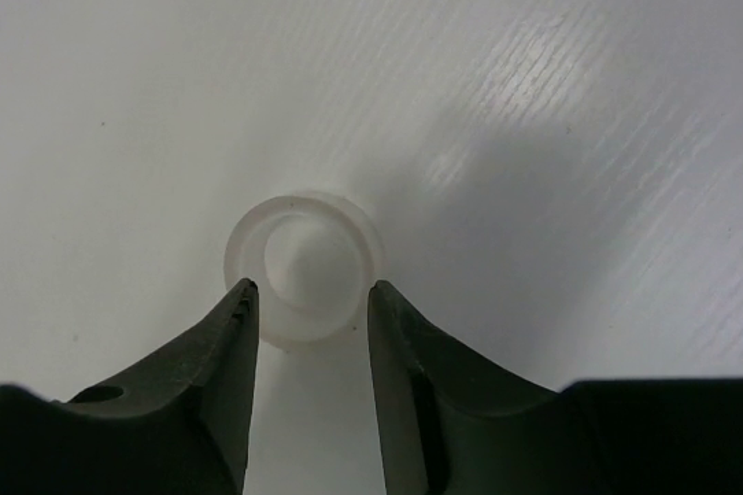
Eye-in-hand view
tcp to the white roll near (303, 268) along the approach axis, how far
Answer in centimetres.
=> 2.9 cm from the fingertips.
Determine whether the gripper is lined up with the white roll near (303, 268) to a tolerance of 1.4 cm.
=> No
